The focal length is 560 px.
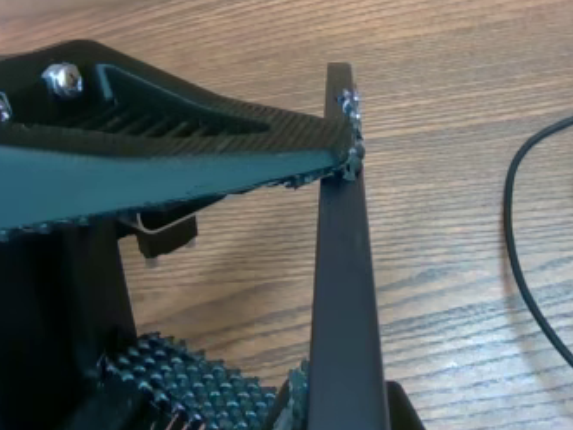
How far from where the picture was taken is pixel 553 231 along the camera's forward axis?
0.31 metres

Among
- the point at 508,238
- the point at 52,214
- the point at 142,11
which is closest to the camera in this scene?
the point at 52,214

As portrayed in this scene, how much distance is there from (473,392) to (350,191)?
0.22 meters

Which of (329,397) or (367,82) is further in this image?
(367,82)

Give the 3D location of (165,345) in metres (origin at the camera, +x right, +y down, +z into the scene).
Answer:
(-0.036, 0.040, 0.180)

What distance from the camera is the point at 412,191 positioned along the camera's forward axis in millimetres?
343

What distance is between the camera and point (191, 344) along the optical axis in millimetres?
340

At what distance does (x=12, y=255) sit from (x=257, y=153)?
0.238 ft

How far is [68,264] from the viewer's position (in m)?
0.15

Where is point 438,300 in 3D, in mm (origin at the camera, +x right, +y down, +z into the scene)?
(87, 48, 310)

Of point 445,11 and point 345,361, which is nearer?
point 345,361

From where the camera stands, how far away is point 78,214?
97 millimetres

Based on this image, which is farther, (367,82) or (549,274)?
(367,82)

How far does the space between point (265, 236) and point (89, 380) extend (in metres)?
0.20

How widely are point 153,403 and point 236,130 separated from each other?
0.291 feet

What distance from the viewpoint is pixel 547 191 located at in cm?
31.9

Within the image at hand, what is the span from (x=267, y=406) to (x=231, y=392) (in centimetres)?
1.2

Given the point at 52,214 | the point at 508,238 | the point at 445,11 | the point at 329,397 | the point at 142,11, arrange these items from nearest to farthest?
the point at 329,397
the point at 52,214
the point at 508,238
the point at 445,11
the point at 142,11

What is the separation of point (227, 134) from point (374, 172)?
0.25 metres

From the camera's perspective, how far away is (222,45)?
17.23 inches

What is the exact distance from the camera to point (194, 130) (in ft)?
0.37

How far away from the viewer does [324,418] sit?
2.69 inches

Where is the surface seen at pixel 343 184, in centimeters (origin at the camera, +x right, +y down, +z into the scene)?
(1.2, -0.6, 11.0)
